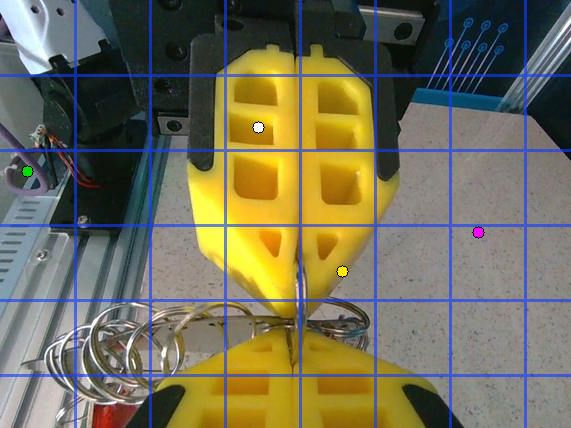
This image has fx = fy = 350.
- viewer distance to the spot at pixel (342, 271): 0.082 m
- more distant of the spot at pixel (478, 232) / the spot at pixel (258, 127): the spot at pixel (478, 232)
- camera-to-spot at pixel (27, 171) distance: 0.416 m
